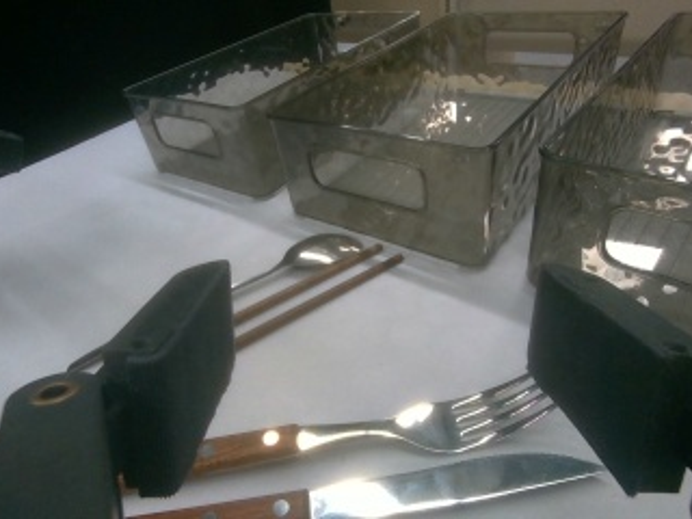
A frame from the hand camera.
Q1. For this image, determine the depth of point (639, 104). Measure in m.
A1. 0.333 m

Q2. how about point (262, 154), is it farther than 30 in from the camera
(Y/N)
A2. N

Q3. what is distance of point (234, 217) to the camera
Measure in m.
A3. 0.358 m

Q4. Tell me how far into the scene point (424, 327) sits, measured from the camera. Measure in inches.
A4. 9.6 in

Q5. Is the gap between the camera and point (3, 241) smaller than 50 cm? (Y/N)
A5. Y

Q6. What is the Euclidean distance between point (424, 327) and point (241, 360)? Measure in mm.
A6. 97 mm

